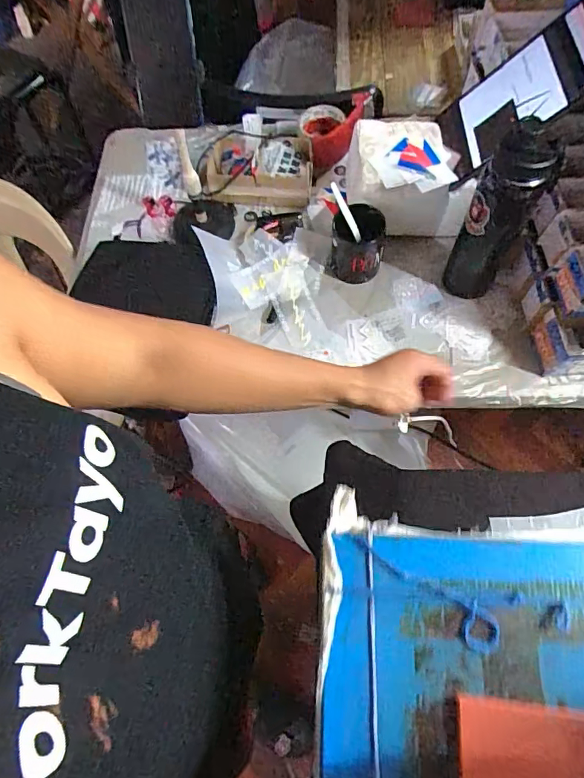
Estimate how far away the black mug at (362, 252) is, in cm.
75.6
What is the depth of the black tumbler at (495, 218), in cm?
67.2
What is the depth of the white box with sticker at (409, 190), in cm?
77.5
